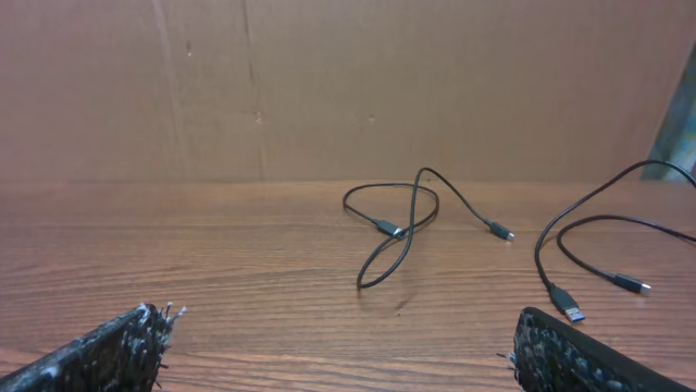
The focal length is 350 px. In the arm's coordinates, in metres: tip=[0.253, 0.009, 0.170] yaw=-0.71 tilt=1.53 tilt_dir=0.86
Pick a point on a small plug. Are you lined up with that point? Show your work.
Small plug: pixel (626, 282)
Where the gripper would land, going straight down: below the picture
Offset right in the picture: about 0.292 m
Offset up in the picture: about 0.220 m
Picture right, in the arm's axes = (cos(yaw), sin(yaw)) = (cos(-0.71), sin(-0.71)) = (0.758, -0.652)
Picture up, in the arm's axes = (-sin(yaw), cos(yaw)) = (0.652, 0.758)
Move = offset right * picture right + offset up * picture up = 0.292 * (0.758, -0.652) + 0.220 * (0.652, 0.758) = (0.365, -0.024) m
Target = tip + move = (0.253, 0.009) + (0.365, -0.024) = (0.618, -0.015) m
Length of the move = sqrt(0.365^2 + (-0.024)^2) = 0.366 m
Lined up (within 0.02 m)? 0.366 >= 0.02, so no
